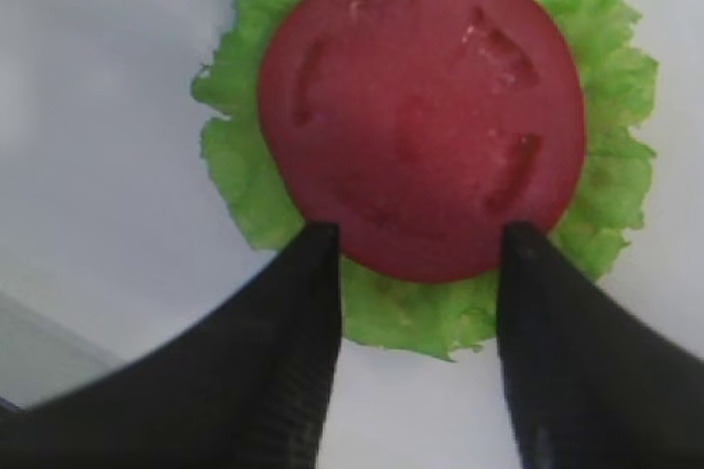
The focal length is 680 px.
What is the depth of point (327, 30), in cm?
16.8
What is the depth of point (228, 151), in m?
0.196
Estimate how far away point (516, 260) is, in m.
0.103
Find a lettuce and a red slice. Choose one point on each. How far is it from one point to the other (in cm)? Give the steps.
Lettuce: at (435, 321), depth ≈ 18.3 cm
Red slice: at (422, 116), depth ≈ 16.6 cm
Offset across the image ≈ 5.5 cm
Depth offset = 18.3 - 16.6 = 1.7 cm
Straight-line distance = sqrt(offset across the image^2 + depth offset^2) = sqrt(5.5^2 + 1.7^2) = 5.8 cm
